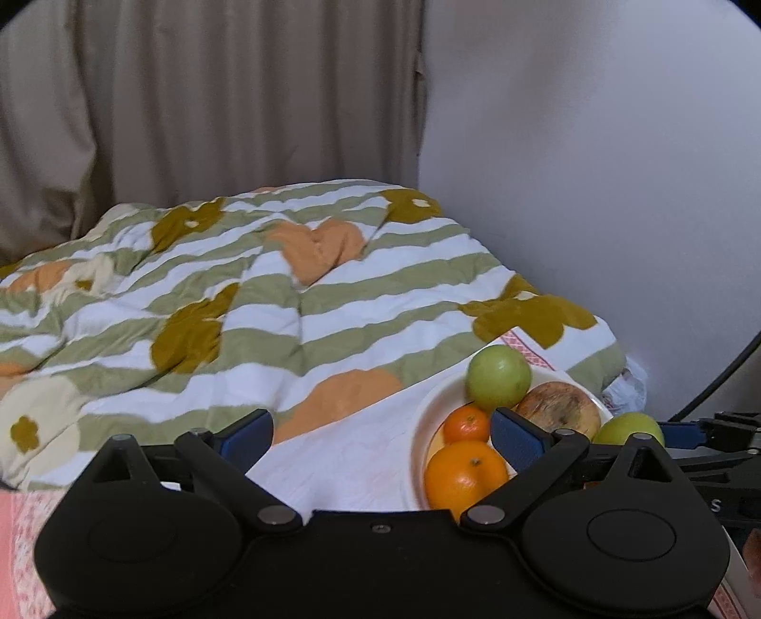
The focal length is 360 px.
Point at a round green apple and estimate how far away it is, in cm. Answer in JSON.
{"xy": [498, 379], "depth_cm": 25.3}
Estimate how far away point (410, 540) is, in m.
0.06
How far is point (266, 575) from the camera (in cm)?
4.5
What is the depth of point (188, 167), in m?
0.99
